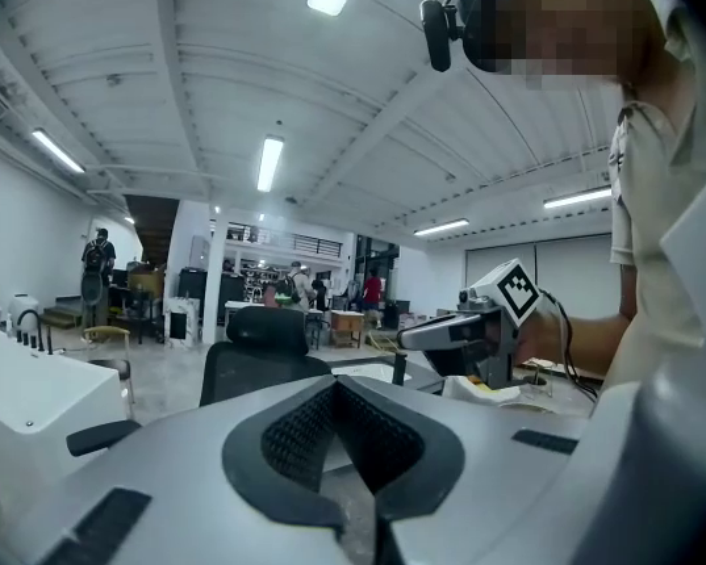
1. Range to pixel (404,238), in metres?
Around 4.95 metres.
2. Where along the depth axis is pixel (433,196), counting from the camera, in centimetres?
Looks like 312 centimetres.
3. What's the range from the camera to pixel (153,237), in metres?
Roughly 3.31 metres from the viewpoint.
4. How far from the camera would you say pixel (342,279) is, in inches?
About 202 inches.
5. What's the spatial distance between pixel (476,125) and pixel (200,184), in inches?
153 inches
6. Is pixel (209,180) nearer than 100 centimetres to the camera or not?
no
